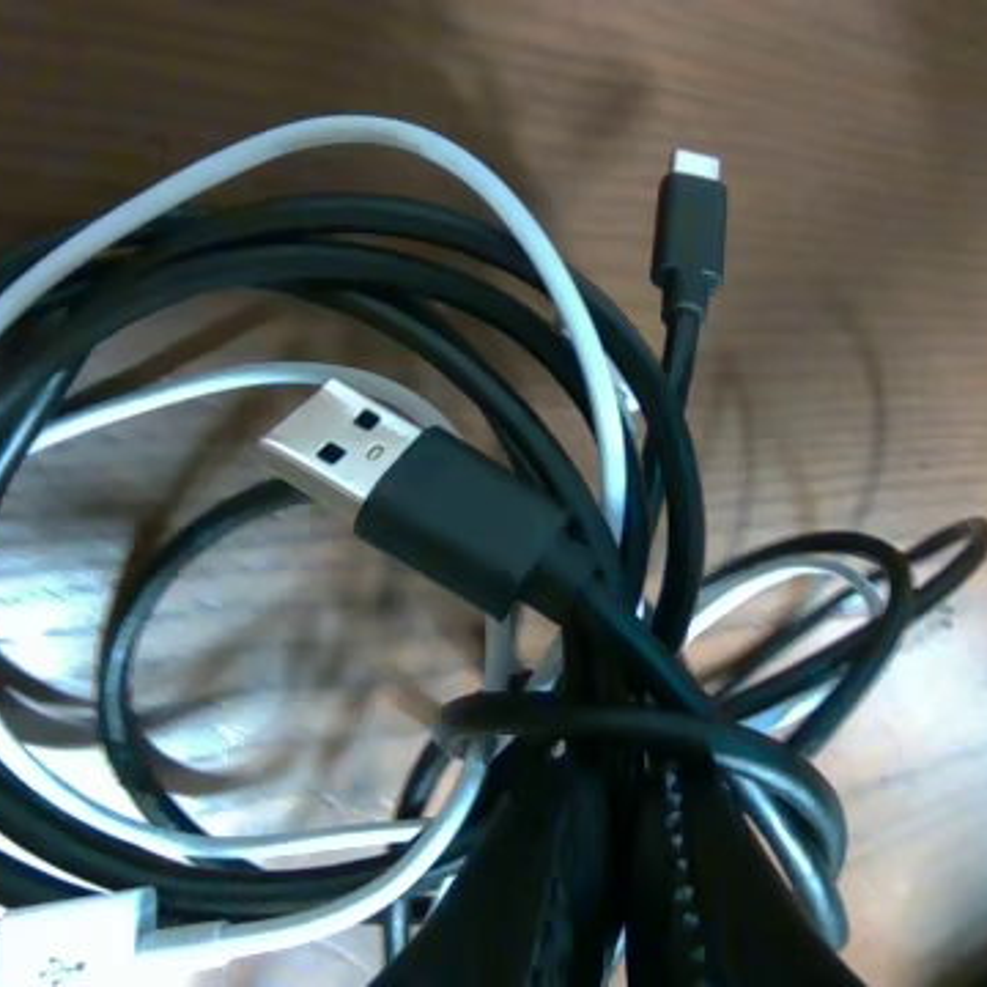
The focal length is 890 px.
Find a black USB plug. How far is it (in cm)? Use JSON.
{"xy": [401, 478], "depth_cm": 10.3}
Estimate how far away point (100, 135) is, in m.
0.11
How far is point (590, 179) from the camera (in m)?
0.16
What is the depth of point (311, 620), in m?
0.15
